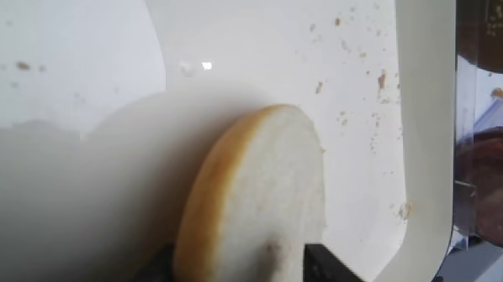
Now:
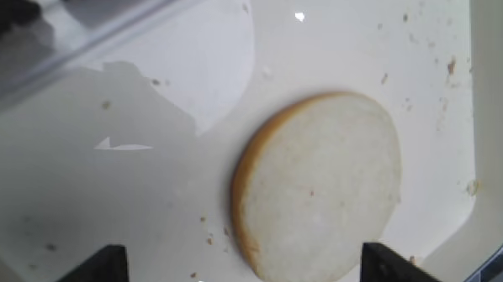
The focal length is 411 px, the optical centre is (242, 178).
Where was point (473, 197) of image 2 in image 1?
[406, 221]
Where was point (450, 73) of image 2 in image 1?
[380, 87]
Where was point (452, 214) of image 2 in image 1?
[387, 240]
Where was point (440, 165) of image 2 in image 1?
[374, 188]
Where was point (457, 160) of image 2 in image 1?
[390, 182]
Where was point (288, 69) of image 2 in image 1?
[211, 66]
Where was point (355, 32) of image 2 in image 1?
[286, 30]
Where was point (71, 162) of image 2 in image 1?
out of view
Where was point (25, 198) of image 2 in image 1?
out of view
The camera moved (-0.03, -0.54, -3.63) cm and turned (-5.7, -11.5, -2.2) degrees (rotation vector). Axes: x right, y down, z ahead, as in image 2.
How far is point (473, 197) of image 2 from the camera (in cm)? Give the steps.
In image 1: (406, 221)
Lens distortion: small
Without the rotation = (406, 221) rotated by (5.7, 11.5, 2.2) degrees = (509, 191)
Shift in x = 509 − 473 = 36 px
Pixels from centre = 509 − 242 = 267 px
Depth = (focal length × move right − pixels from centre × move ahead) ÷ shift = (411 × (-0.03) − 267 × (-3.63)) ÷ 36 = (-12.33 − (-969.21)) ÷ 36 = 956.88 ÷ 36 = 26.6 cm
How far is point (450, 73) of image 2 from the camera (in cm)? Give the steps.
In image 1: (380, 87)
Lens distortion: small
Without the rotation = (380, 87) rotated by (5.7, 11.5, 2.2) degrees = (491, 39)
Shift in x = 491 − 450 = 41 px
Pixels from centre = 491 − 242 = 249 px
Depth = (focal length × move right − pixels from centre × move ahead) ÷ shift = (411 × (-0.03) − 249 × (-3.63)) ÷ 41 = (-12.33 − (-903.87)) ÷ 41 = 891.54 ÷ 41 = 21.7 cm
